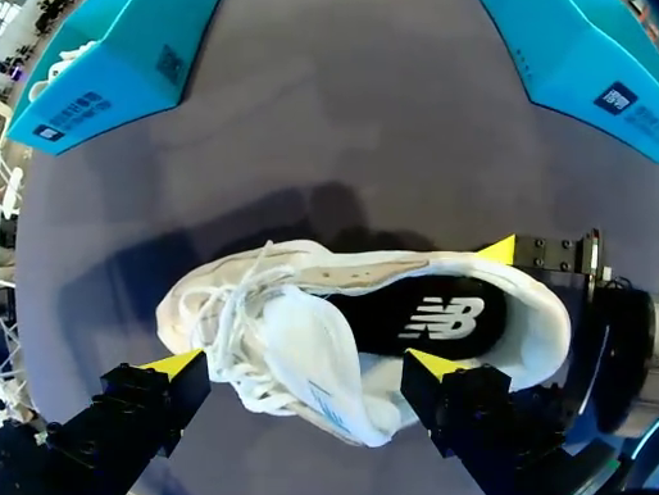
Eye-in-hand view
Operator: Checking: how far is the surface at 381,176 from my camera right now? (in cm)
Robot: around 22.3 centimetres
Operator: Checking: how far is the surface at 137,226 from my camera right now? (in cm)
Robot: around 25.2 centimetres
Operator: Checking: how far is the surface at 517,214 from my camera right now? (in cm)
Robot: around 20.5 centimetres
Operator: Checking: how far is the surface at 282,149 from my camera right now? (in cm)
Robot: around 23.6 centimetres
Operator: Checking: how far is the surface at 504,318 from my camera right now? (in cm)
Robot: around 15.9 centimetres
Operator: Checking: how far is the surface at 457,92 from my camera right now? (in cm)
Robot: around 22.0 centimetres
